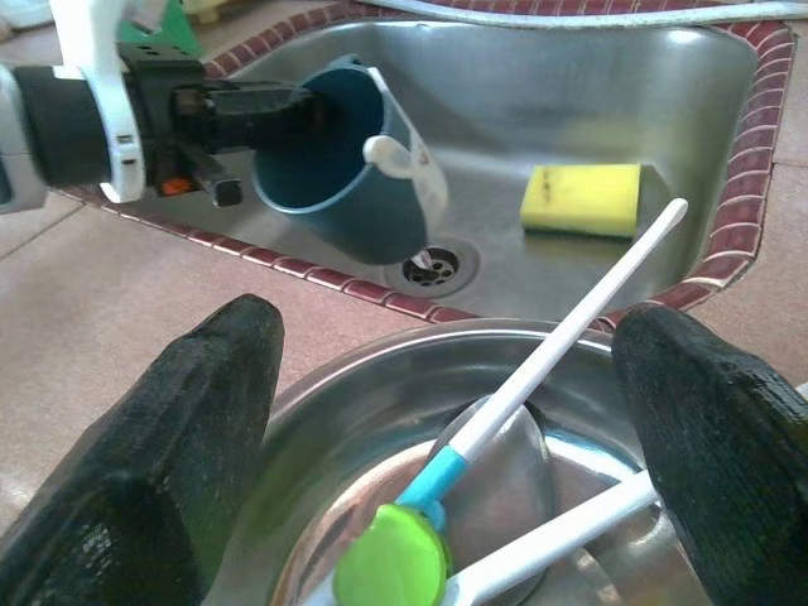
> Planning a pinch grasp on the yellow sponge at pixel [585, 198]: how wide is it in millimeters?
roughly 91 mm
> Determine whether the yellow sponge at pixel [585, 198] or the mug at pixel [360, 179] is closer to the camera.
the mug
